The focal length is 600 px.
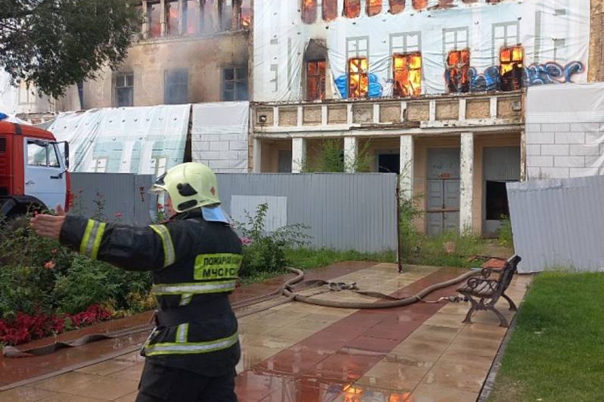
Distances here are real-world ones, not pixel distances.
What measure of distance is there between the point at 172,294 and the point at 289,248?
11994 millimetres

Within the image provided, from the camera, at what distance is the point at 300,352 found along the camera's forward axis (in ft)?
20.8

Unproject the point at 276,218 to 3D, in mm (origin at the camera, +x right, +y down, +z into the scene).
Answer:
(-706, 479, 16330)

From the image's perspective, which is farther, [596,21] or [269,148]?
[269,148]

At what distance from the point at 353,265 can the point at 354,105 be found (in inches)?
414

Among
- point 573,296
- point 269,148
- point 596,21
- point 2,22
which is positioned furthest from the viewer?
point 269,148

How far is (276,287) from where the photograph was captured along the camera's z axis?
10.4 metres

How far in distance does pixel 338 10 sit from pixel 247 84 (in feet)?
17.0

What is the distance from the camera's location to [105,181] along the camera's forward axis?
1951 cm

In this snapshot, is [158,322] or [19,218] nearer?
[158,322]

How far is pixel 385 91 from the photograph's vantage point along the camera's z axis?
23524mm

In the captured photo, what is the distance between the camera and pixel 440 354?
6367 mm

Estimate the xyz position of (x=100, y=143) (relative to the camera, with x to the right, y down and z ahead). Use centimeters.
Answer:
(-872, -250, 2593)

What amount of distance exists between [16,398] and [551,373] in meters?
4.61

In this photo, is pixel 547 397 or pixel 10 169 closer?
pixel 547 397

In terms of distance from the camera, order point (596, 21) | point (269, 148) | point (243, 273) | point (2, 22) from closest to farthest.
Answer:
point (243, 273) < point (2, 22) < point (596, 21) < point (269, 148)

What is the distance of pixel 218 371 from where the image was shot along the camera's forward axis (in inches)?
116

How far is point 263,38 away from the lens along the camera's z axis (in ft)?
84.1

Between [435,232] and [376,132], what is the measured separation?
14.7ft

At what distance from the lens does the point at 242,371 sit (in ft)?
18.5

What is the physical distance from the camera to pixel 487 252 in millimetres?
16720

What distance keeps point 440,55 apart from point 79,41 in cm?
1345

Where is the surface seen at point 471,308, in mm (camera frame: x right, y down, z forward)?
(2201, 1390, 7810)
